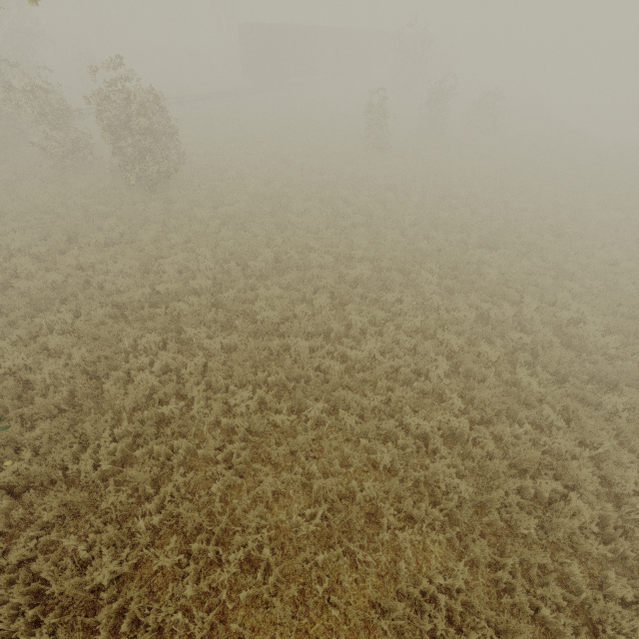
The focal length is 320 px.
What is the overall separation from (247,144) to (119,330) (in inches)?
628

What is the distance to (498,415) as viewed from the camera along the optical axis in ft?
24.3

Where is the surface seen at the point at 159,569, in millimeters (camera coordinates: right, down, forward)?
(-2527, 3945, 5039)

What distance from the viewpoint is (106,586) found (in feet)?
14.8

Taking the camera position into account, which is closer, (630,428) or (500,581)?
(500,581)

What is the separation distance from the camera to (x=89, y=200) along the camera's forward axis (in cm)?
1281

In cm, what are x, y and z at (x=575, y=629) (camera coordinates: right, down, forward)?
(383, 463, 477)

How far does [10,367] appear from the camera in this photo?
23.3 ft

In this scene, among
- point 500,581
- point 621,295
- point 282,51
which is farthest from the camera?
point 282,51

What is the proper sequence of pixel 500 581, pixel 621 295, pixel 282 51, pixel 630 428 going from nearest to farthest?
pixel 500 581, pixel 630 428, pixel 621 295, pixel 282 51

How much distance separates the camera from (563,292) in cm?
1020

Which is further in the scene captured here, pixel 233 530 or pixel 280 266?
pixel 280 266

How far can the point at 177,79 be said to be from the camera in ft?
114

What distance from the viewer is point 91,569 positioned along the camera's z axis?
4645mm

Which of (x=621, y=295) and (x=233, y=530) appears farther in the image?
(x=621, y=295)

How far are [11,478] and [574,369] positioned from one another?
39.8 feet

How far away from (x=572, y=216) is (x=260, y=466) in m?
17.6

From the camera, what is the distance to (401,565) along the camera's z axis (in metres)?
5.09

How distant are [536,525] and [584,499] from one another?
1.05 meters

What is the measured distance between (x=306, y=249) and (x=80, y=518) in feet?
31.9
